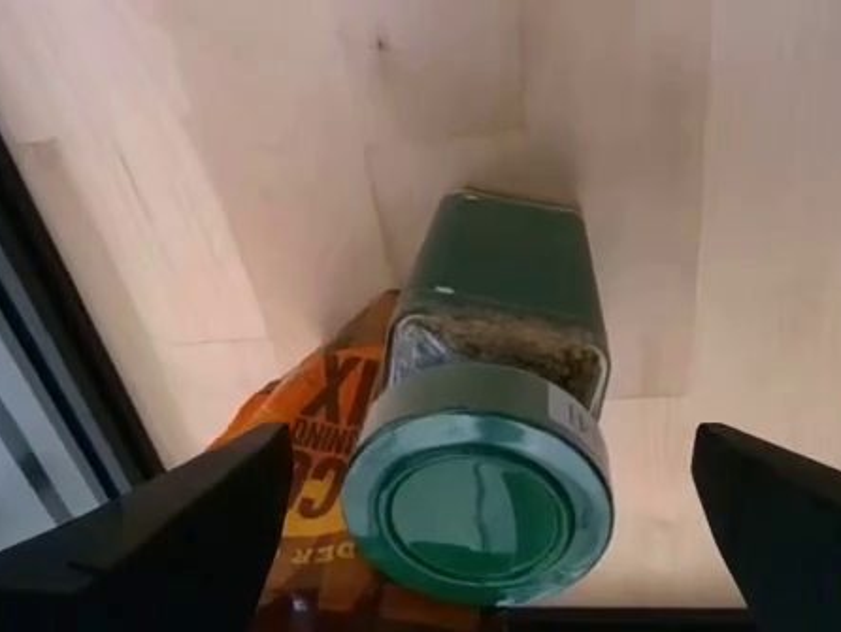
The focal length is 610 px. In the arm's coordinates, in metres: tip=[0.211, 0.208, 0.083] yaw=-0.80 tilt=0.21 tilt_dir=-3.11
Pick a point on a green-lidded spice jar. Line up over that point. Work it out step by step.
Green-lidded spice jar: pixel (487, 495)
Spot straight below the gripper: (500, 453)
Offset right in the image ≈ -0.001 m
Offset up in the image ≈ 0.003 m
Image right, in the arm's axes = (cos(yaw), sin(yaw)) = (cos(-0.80), sin(-0.80)) = (0.697, -0.717)
Image up, in the arm's axes = (-sin(yaw), cos(yaw)) = (0.717, 0.697)
Move = offset right × image right + offset up × image up = -0.001 × (0.697, -0.717) + 0.003 × (0.717, 0.697) = (0.001, 0.003) m
New position = tip + move = (0.211, 0.208) + (0.001, 0.003) = (0.212, 0.211) m
Distance to move = √(0.001² + 0.003²) = 0.003 m
Lined up already (within 0.02 m)? 0.003 < 0.02, so yes
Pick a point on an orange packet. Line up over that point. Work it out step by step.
Orange packet: pixel (317, 463)
Spot straight below the gripper: (500, 453)
Offset right in the image ≈ -0.044 m
Offset up in the image ≈ -0.023 m
Image right, in the arm's axes = (cos(yaw), sin(yaw)) = (cos(-0.80), sin(-0.80)) = (0.697, -0.717)
Image up, in the arm's axes = (-sin(yaw), cos(yaw)) = (0.717, 0.697)
Move = offset right × image right + offset up × image up = -0.044 × (0.697, -0.717) + (-0.023) × (0.717, 0.697) = (-0.047, 0.016) m
New position = tip + move = (0.211, 0.208) + (-0.047, 0.016) = (0.164, 0.224) m
Distance to move = √((-0.047)² + 0.016²) = 0.050 m
Lined up already (within 0.02 m)? 0.050 ≥ 0.02, so no
